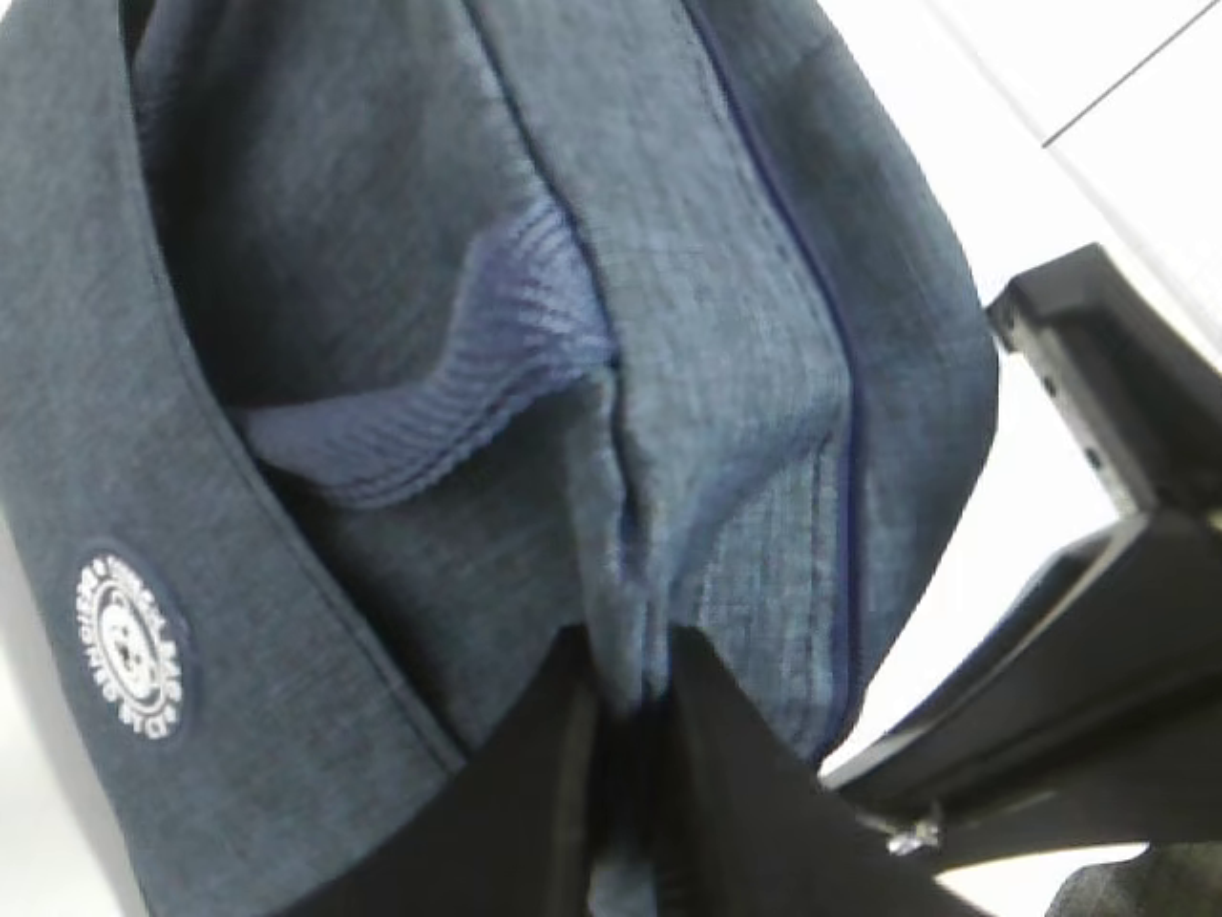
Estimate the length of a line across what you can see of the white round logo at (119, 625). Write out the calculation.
Actual size ≈ 3.4 cm
Endpoints: (93, 560), (165, 735)
Size in pixels = √((165 - 93)² + (735 - 560)²) = 189 px
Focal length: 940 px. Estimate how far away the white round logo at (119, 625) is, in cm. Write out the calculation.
Depth = focal length · actual size / size in pixels = 940 · 3.4 / 189 = 16.9 cm
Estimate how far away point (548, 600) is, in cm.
11.1
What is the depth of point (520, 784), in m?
0.080
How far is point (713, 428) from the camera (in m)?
0.108
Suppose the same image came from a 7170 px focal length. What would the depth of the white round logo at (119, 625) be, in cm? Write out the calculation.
Depth = focal length · actual size / size in pixels = 7170 · 3.4 / 189 = 129.0 cm
